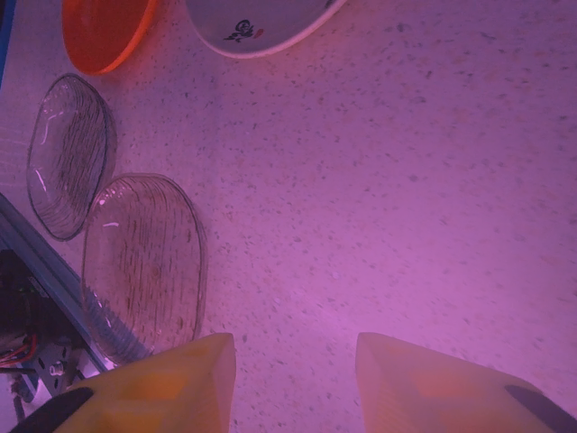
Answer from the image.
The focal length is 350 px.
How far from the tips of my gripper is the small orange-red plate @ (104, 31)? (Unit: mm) 346 mm.
